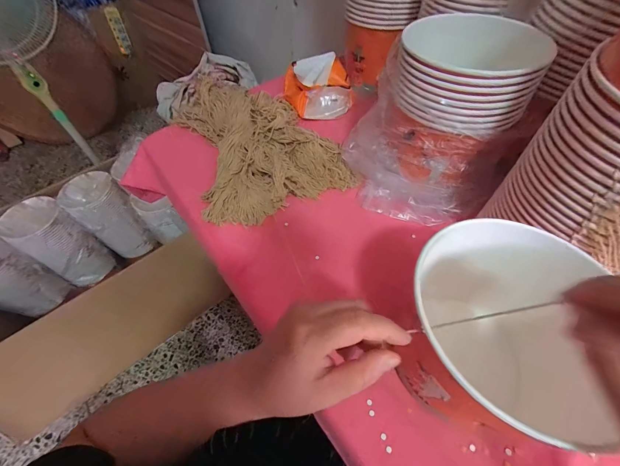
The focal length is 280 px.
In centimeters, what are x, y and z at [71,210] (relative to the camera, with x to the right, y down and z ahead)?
(-74.2, -6.9, 87.7)

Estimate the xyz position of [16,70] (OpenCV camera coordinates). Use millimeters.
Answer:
(-1056, -583, 1013)

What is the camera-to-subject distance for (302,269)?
0.39m

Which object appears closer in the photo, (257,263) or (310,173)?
(257,263)

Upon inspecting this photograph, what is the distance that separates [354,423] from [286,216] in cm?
27.4

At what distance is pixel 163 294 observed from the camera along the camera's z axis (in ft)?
2.21

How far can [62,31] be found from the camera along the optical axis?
4.498ft

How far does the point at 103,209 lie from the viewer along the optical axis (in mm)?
930

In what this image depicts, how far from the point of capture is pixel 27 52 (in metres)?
0.98

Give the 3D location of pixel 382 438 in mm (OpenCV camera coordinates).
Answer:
(70, 199, 274)

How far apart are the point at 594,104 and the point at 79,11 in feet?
8.32

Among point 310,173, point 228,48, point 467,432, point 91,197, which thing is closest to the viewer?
point 467,432

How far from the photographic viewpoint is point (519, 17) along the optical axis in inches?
14.64

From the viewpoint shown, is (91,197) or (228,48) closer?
(91,197)

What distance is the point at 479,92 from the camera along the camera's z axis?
0.992 feet

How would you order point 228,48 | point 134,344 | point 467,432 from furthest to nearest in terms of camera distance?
1. point 228,48
2. point 134,344
3. point 467,432

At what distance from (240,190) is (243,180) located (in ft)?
0.05

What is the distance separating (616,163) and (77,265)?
1.30 meters

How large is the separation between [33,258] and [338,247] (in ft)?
3.30

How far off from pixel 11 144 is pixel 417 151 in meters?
2.54

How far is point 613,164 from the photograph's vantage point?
0.21 metres

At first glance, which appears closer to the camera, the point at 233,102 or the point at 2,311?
the point at 233,102

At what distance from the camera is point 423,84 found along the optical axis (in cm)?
31.4
